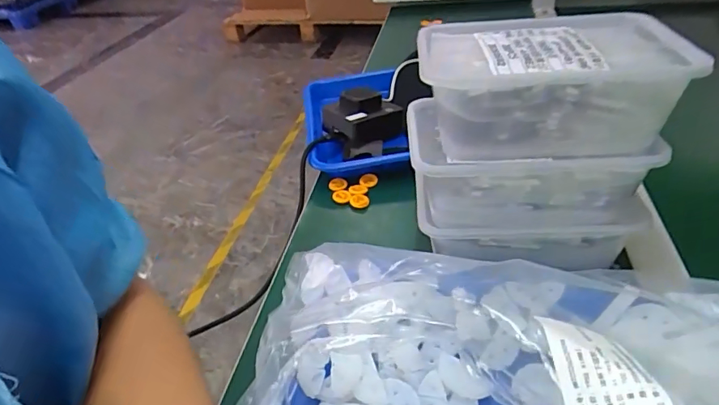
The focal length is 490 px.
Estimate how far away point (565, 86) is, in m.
0.31
